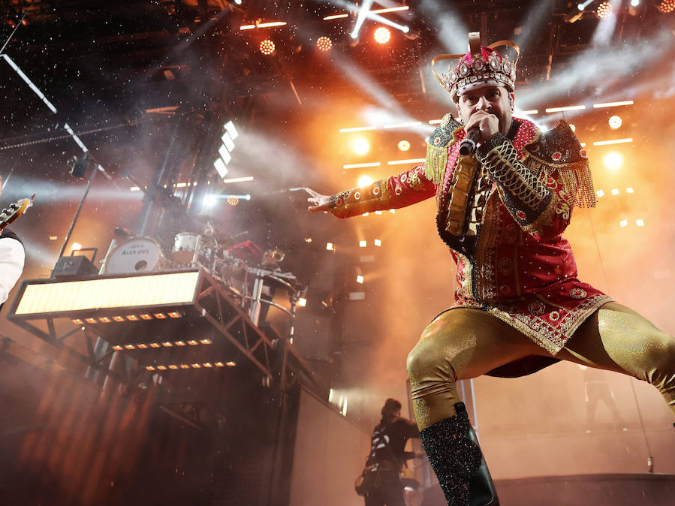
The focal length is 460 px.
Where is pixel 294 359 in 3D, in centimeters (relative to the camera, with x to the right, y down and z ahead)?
(-92, 236, 1049)

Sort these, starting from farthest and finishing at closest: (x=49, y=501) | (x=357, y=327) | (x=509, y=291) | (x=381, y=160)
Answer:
(x=357, y=327)
(x=381, y=160)
(x=49, y=501)
(x=509, y=291)

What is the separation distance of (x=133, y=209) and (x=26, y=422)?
7659mm

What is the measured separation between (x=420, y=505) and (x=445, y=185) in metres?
5.93

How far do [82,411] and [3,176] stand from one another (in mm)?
6626

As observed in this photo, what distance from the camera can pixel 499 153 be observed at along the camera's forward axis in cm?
181

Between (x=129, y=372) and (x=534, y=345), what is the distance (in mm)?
9640

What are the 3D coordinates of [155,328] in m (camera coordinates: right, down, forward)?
(-3.09, 1.27, 8.13)

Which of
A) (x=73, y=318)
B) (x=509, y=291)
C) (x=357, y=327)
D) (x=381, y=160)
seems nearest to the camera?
(x=509, y=291)

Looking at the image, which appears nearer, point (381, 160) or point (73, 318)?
point (73, 318)

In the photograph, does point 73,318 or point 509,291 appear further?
point 73,318

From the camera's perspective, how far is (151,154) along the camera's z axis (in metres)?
13.0

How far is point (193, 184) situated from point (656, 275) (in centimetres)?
1399

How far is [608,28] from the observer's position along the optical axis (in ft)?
28.2

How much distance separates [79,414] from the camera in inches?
365

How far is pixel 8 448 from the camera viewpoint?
865 cm

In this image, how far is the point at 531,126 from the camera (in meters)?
2.17

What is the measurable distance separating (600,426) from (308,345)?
8708 millimetres

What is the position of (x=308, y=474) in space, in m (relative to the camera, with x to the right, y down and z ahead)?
(-0.54, 4.30, 9.25)

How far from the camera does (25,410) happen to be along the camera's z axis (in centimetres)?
896

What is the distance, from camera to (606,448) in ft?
37.4

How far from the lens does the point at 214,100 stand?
9.96 metres

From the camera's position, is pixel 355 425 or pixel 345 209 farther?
pixel 355 425
